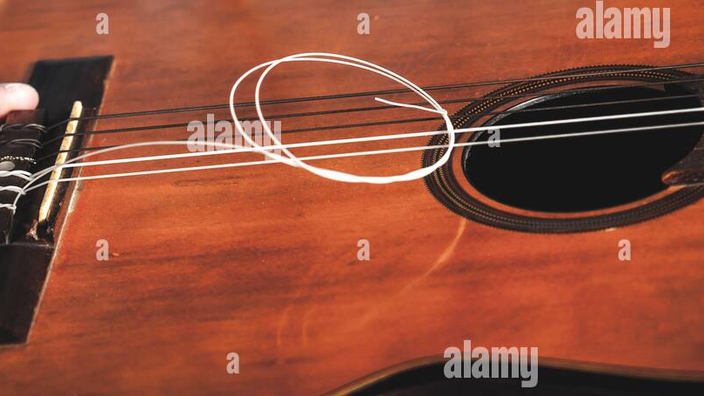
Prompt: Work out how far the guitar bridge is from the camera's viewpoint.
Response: 48.3 cm.

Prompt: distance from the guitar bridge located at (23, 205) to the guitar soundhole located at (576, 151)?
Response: 19.8 cm.

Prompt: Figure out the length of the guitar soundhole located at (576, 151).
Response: 9.9 cm.

